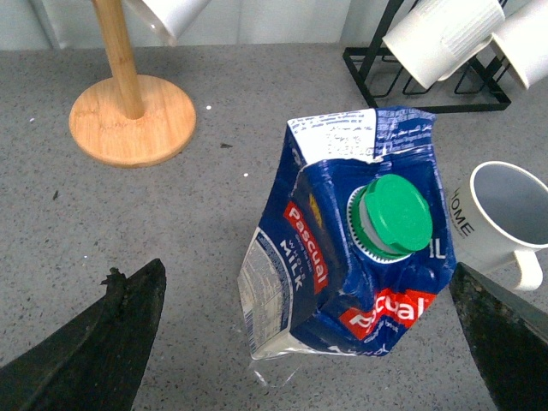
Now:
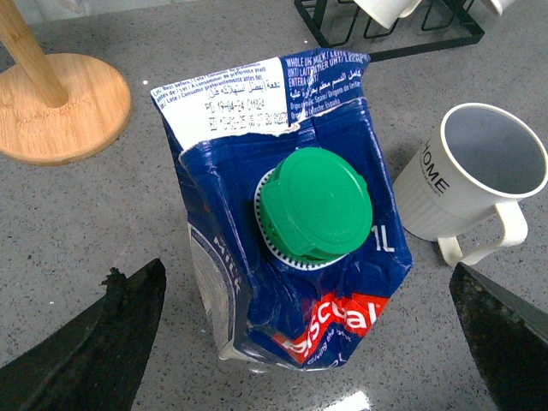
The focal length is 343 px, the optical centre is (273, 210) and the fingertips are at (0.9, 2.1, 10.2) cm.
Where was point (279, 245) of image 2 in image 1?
[364, 240]
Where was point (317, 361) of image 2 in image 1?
[369, 343]
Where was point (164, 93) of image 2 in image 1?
[298, 123]
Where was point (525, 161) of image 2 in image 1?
[542, 217]
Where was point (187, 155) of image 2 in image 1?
[311, 167]
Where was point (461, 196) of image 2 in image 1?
[483, 240]
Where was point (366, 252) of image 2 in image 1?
[422, 258]
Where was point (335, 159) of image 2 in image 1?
[409, 185]
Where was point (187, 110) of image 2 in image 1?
[314, 137]
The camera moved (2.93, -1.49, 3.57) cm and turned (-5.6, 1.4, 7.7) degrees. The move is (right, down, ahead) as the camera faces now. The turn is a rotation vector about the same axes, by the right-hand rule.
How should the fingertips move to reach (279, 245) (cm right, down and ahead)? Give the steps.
Match in image 1: (364, 240)
Lens distortion: small
Corrected for the turn = (364, 240) rotated by (5.6, -1.4, -7.7) degrees = (356, 195)
Disparity in x = 356 - 279 = 77 px
Pixels from centre = 356 - 273 = 83 px
Depth = (focal length * move right - pixels from centre * move ahead) / disparity = (343 * 2.93 - 83 * 3.57) / 77 = (1004.99 - 296.31) / 77 = 708.68 / 77 = 9.2 cm
Right of the camera = (x - centre x) * depth / focal length = (279 - 273) * 9.2 / 343 = 0.2 cm
Down from the camera = (y - centre y) * depth / focal length = (245 - 210) * 9.2 / 343 = 0.9 cm
From the fingertips = (right, down, depth) - fingertips = (0.2, 0.9, 9.2) - (0.9, 2.1, 10.2) = (-0.7, -1.2, -1.0) cm
Between the fingers? maybe
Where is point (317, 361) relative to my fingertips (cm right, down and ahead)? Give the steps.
Match in image 1: (369, 343)
Lens distortion: small
Corrected for the turn = (369, 343) rotated by (5.6, -1.4, -7.7) degrees = (371, 292)
Disparity in y = 292 - 361 = -69 px
Pixels from centre = 292 - 210 = 82 px
Depth = (focal length * move down - pixels from centre * move ahead) / disparity = (343 * (-1.49) - 82 * 3.57) / (-69) = (-511.07 - 292.74) / (-69) = -803.81 / (-69) = 11.6 cm
Right of the camera = (x - centre x) * depth / focal length = (317 - 273) * 11.6 / 343 = 1.5 cm
Down from the camera = (y - centre y) * depth / focal length = (361 - 210) * 11.6 / 343 = 5.1 cm
From the fingertips = (right, down, depth) - fingertips = (1.5, 5.1, 11.6) - (0.9, 2.1, 10.2) = (0.6, 3.0, 1.4) cm
Between the fingers? no
